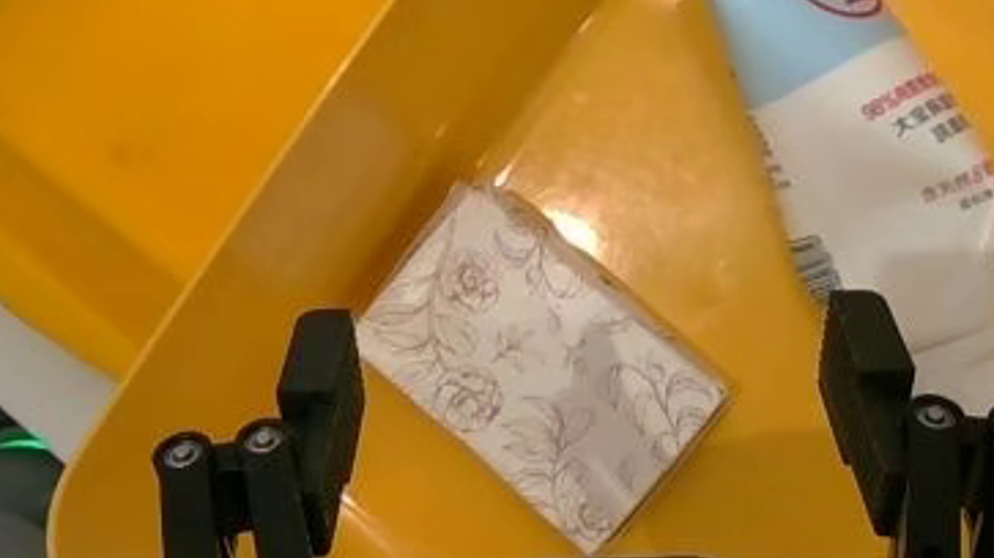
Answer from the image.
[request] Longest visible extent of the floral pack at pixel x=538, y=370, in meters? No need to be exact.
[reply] Approx. 0.10 meters.
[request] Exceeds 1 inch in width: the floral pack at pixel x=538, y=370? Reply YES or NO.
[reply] YES.
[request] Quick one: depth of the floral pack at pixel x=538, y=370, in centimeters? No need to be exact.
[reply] Approx. 32 centimeters.
